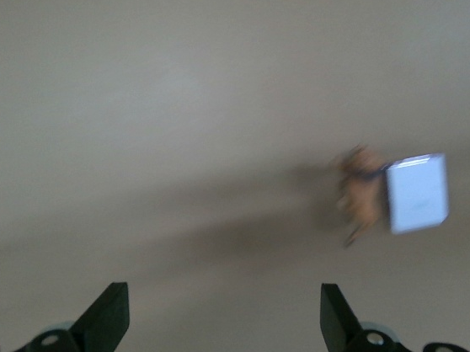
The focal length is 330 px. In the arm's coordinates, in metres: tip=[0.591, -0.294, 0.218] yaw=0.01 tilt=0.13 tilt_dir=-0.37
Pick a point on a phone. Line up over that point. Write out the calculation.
Phone: at (418, 194)
Where the gripper would land: (214, 195)
Error right in the picture ≈ 0.253 m
Error up in the picture ≈ -0.010 m
Picture right, in the arm's axes = (cos(yaw), sin(yaw)) = (cos(0.01), sin(0.01)) = (1.000, 0.010)
Picture up, in the arm's axes = (-sin(yaw), cos(yaw)) = (-0.010, 1.000)
Move = error right · picture right + error up · picture up = 0.253 · (1.000, 0.010) + (-0.010) · (-0.010, 1.000) = (0.253, -0.007) m
Target = tip + move = (0.591, -0.294) + (0.253, -0.007) = (0.844, -0.301) m
Distance to move = √(0.253² + (-0.007)²) = 0.253 m
Lined up before moving (within 0.02 m)? 0.253 ≥ 0.02, so no
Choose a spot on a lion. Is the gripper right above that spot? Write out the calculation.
Lion: at (360, 194)
Where the gripper would land: (214, 195)
Error right in the picture ≈ 0.167 m
Error up in the picture ≈ -0.001 m
Picture right, in the arm's axes = (cos(yaw), sin(yaw)) = (cos(0.01), sin(0.01)) = (1.000, 0.010)
Picture up, in the arm's axes = (-sin(yaw), cos(yaw)) = (-0.010, 1.000)
Move = error right · picture right + error up · picture up = 0.167 · (1.000, 0.010) + (-0.001) · (-0.010, 1.000) = (0.167, 0.001) m
Target = tip + move = (0.591, -0.294) + (0.167, 0.001) = (0.758, -0.293) m
Distance to move = √(0.167² + 0.001²) = 0.167 m
Lined up (within 0.02 m)? 0.167 ≥ 0.02, so no
